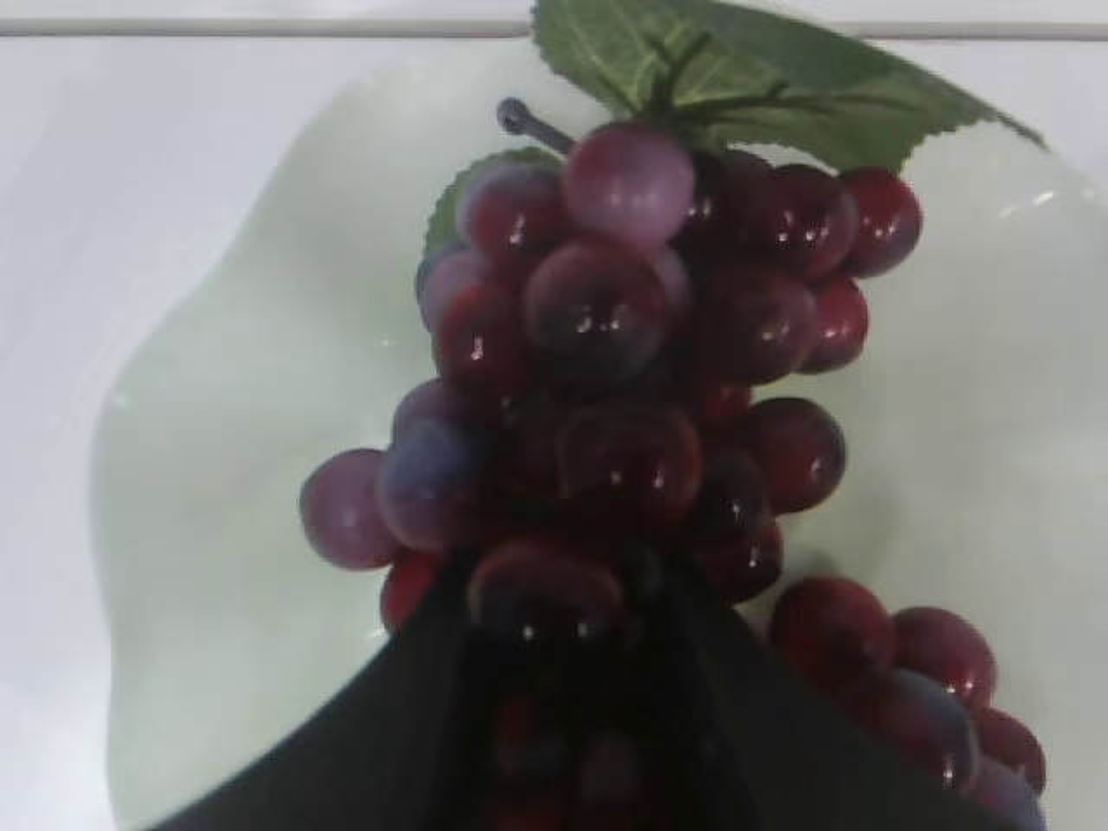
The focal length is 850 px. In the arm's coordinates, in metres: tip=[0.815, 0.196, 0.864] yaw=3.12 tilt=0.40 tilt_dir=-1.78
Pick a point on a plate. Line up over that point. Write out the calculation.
Plate: pixel (966, 509)
Where the gripper would land: (570, 612)
Error right in the picture: about 0.104 m
Error up in the picture: about 0.005 m
Picture right, in the arm's axes = (cos(yaw), sin(yaw)) = (cos(3.12), sin(3.12)) = (-1.000, 0.022)
Picture up, in the arm's axes = (-sin(yaw), cos(yaw)) = (-0.022, -1.000)
Move = error right * picture right + error up * picture up = 0.104 * (-1.000, 0.022) + 0.005 * (-0.022, -1.000) = (-0.104, -0.003) m
Target = tip + move = (0.815, 0.196) + (-0.104, -0.003) = (0.711, 0.193) m
Length of the move = sqrt((-0.104)^2 + (-0.003)^2) = 0.104 m
Lined up to begin with (within 0.02 m)? 0.104 >= 0.02, so no
